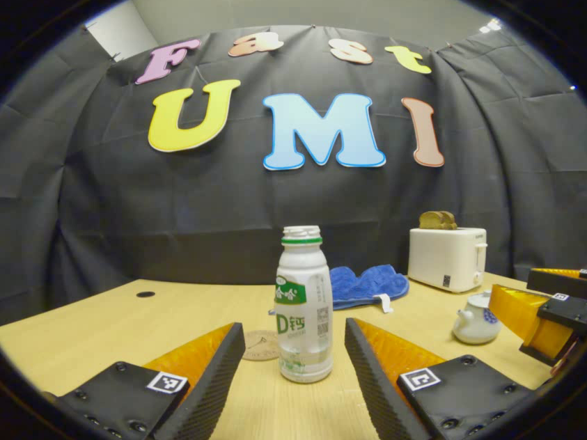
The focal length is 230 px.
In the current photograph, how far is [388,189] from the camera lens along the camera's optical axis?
64.2 cm

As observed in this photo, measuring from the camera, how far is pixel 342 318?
0.38m

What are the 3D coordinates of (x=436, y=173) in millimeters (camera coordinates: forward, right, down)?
(659, 506, -191)

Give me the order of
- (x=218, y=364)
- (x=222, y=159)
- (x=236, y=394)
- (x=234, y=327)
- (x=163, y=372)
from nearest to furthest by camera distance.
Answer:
1. (x=163, y=372)
2. (x=218, y=364)
3. (x=234, y=327)
4. (x=236, y=394)
5. (x=222, y=159)

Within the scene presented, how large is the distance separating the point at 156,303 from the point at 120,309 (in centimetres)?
10.2

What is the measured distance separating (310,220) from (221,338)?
524mm

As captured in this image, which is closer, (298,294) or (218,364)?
(218,364)

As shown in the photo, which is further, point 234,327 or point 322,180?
point 322,180

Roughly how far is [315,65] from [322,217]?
65.2 cm

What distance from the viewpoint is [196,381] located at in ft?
0.22

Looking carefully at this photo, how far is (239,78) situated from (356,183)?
582 mm

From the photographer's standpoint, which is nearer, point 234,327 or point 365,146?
point 234,327

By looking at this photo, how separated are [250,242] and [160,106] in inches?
25.36

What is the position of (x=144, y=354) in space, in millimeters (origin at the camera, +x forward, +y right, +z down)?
(225, -231, 234)

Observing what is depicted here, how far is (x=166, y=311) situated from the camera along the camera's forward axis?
409 millimetres

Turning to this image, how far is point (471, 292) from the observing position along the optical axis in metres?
0.39

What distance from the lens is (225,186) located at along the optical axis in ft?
2.00

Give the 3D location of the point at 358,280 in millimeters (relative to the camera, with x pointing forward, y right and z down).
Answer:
(486, 152, 160)

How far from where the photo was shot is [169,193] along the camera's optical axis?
1.958 ft

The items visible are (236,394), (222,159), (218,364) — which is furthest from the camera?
(222,159)

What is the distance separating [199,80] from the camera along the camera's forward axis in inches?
24.14

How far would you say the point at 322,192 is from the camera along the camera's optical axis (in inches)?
24.68

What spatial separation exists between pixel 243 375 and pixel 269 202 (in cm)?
49.1
